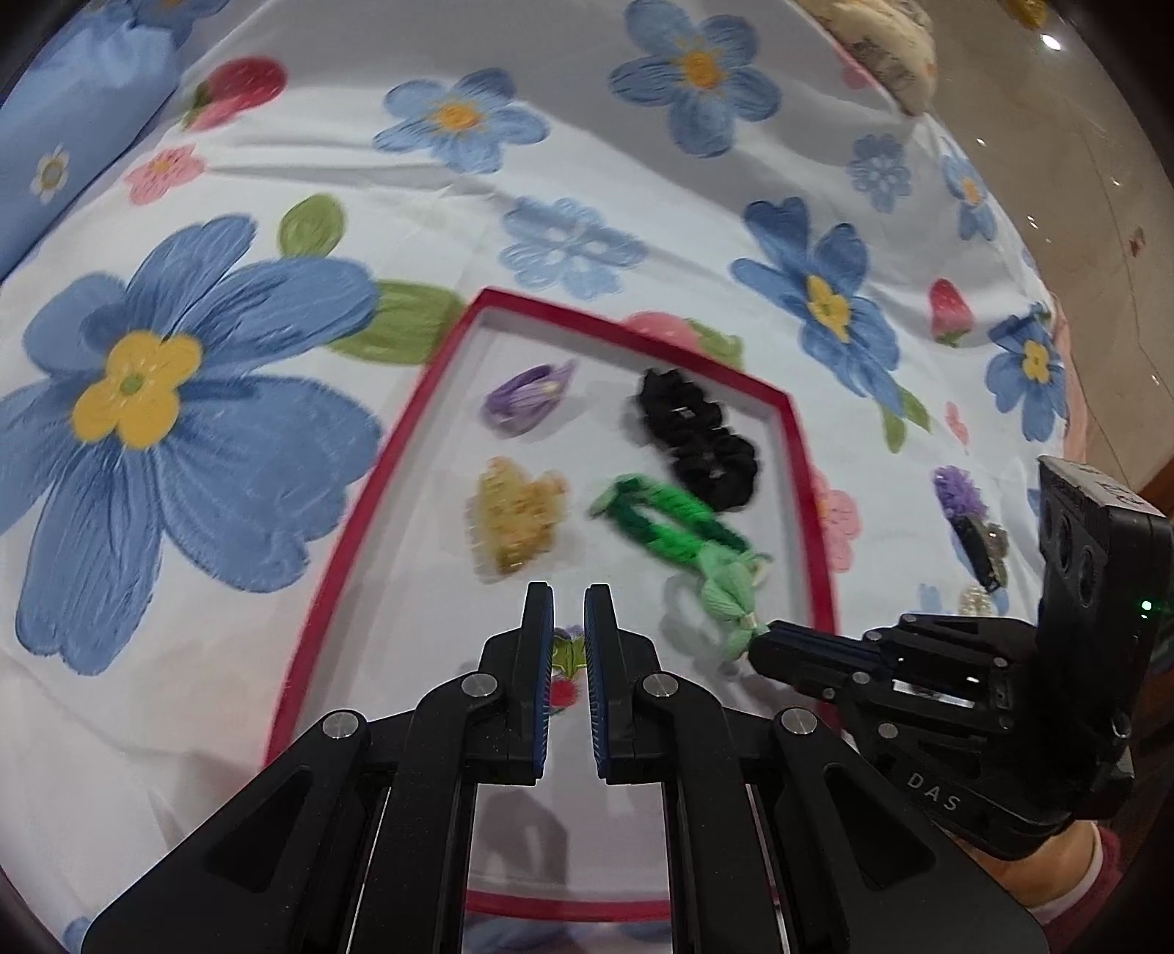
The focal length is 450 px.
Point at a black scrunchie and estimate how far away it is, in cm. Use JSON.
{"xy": [715, 465], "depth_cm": 23.6}
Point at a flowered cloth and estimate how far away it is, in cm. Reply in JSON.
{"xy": [213, 339], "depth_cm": 17.2}
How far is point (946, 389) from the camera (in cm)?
48.6
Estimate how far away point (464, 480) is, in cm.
19.7
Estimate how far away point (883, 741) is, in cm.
9.0
